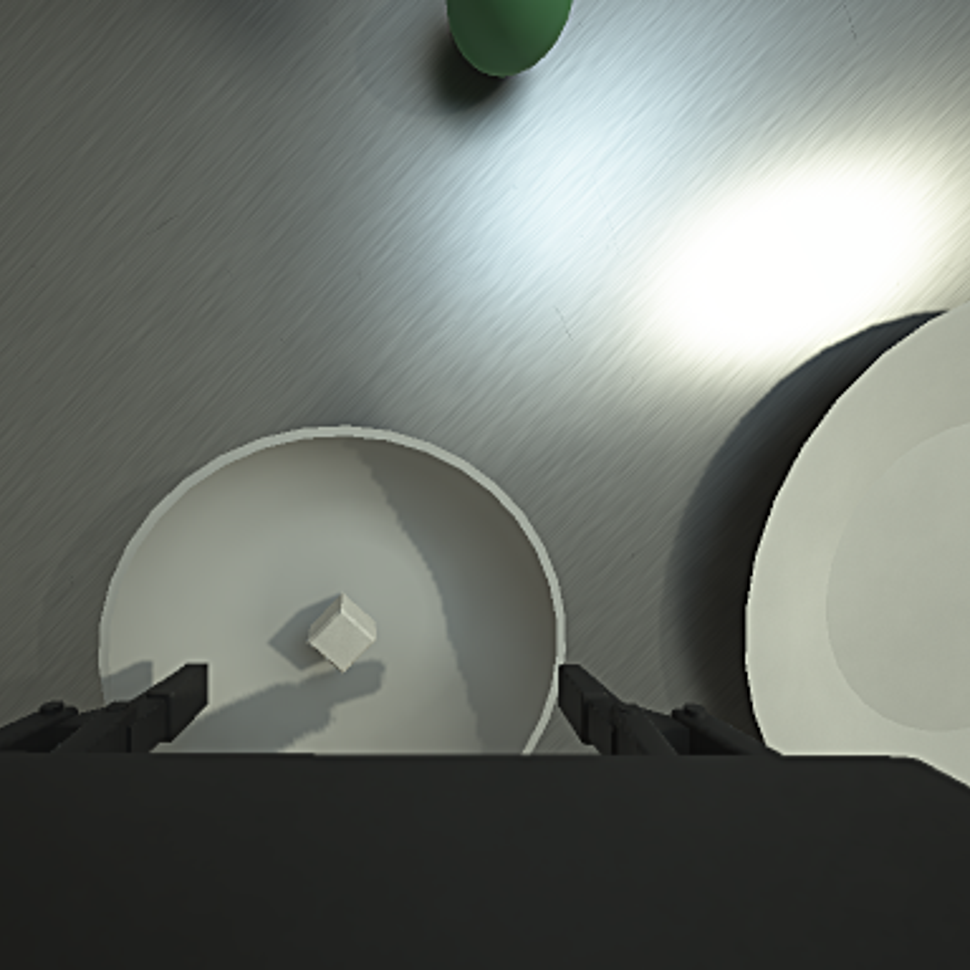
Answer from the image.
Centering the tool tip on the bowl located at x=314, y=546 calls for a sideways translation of 2.9 cm to the left.
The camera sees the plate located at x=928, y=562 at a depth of 22.1 cm.
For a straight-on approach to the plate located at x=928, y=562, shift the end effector 23.7 cm to the right and 2.5 cm up.
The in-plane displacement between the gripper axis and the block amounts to 1.7 cm to the left and 0.7 cm up.
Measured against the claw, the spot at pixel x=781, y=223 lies right.
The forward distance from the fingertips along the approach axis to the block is 3.0 cm.
